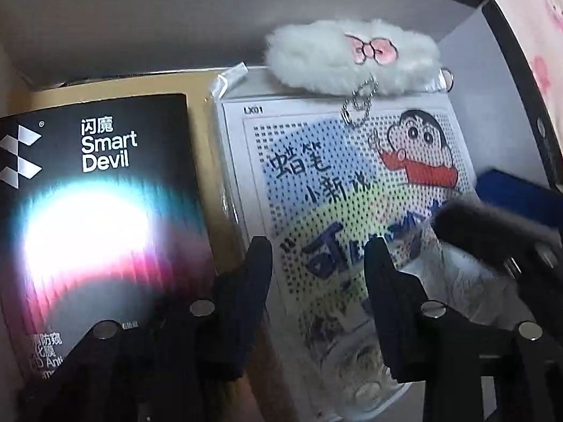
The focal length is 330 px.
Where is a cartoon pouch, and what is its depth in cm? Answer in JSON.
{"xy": [358, 60], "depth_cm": 16.7}
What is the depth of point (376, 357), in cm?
15.1
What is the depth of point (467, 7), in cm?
19.4
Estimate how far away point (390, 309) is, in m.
0.088
